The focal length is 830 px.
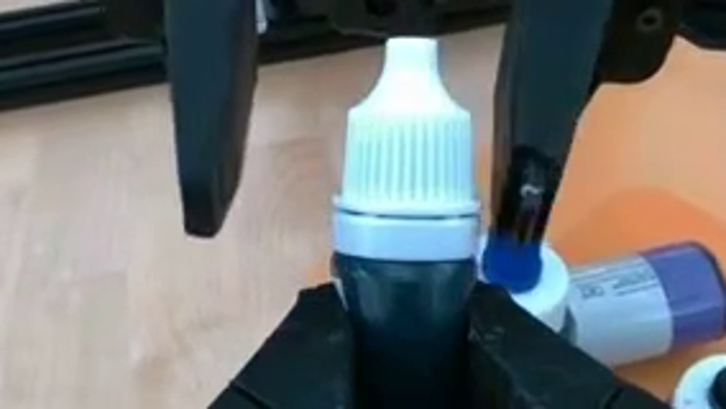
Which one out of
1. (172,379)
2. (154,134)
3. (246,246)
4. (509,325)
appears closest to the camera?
(509,325)

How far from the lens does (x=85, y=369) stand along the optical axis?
307mm

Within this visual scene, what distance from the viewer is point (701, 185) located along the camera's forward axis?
1.158 ft

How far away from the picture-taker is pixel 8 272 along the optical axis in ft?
1.131

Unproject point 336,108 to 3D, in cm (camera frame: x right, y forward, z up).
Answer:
(-1.4, 41.0, 4.8)

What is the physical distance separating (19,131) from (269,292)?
0.178m

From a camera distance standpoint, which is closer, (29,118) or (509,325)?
(509,325)

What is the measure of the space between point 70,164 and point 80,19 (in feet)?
0.342

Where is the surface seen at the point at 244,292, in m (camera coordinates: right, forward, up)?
(-0.048, 0.329, -0.035)

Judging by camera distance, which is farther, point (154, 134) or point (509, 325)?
point (154, 134)

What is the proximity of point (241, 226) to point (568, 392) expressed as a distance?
0.290m

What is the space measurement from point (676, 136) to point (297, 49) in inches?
7.60

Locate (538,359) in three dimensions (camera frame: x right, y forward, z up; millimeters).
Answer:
(17, 82, -15)

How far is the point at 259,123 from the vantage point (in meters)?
0.405

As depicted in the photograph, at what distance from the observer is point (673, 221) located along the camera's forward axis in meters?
0.344

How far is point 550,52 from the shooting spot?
0.369ft

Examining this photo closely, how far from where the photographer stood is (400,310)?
96 millimetres

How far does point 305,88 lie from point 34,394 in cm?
20.1

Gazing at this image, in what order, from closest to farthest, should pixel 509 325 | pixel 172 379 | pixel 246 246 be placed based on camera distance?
1. pixel 509 325
2. pixel 172 379
3. pixel 246 246

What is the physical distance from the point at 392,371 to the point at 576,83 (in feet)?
0.151

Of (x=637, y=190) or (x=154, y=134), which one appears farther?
(x=154, y=134)

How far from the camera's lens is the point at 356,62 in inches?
17.22

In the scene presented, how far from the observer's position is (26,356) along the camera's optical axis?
31.3 centimetres
